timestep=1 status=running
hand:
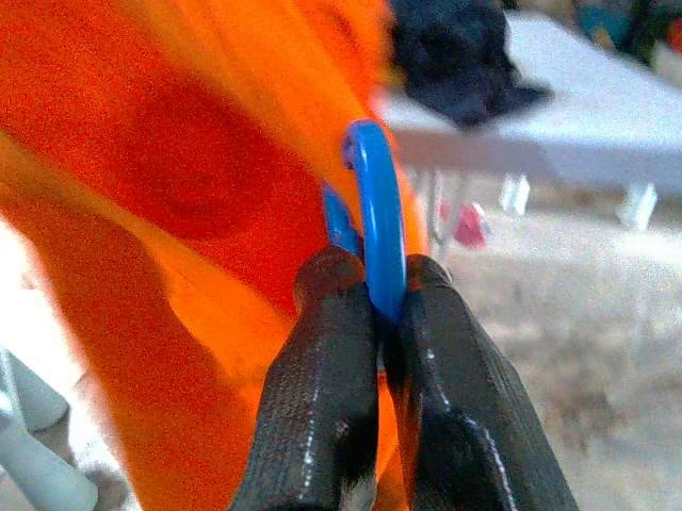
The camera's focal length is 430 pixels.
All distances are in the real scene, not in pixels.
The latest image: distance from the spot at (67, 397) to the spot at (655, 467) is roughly 124.1 cm
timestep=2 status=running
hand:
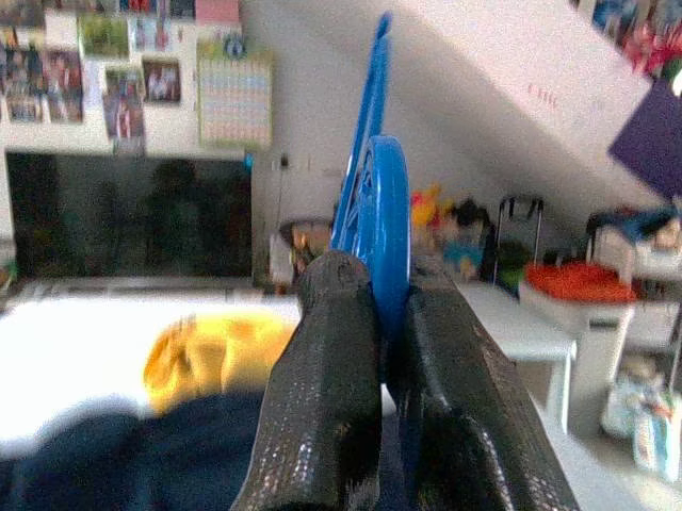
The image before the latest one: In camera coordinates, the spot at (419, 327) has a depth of 6.7 cm.
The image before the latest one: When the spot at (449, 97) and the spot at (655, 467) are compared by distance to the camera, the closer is the spot at (449, 97).
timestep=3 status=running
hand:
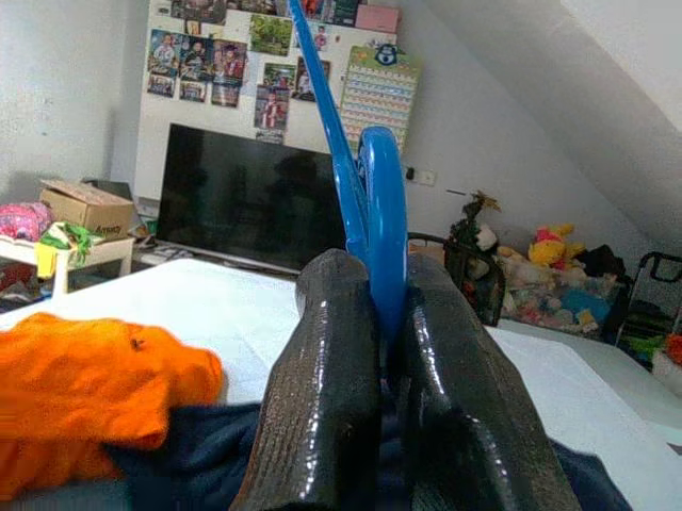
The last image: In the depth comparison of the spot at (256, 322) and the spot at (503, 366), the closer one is the spot at (503, 366).
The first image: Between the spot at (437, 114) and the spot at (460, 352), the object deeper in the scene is the spot at (437, 114).
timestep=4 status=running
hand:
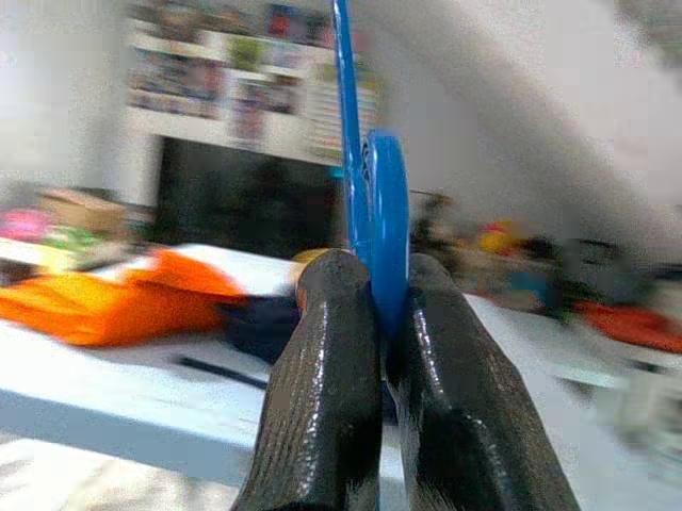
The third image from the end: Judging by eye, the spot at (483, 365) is 6.2 cm from the camera.
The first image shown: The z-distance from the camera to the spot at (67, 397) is 97.2 cm.
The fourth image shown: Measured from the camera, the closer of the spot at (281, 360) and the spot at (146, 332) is the spot at (281, 360).
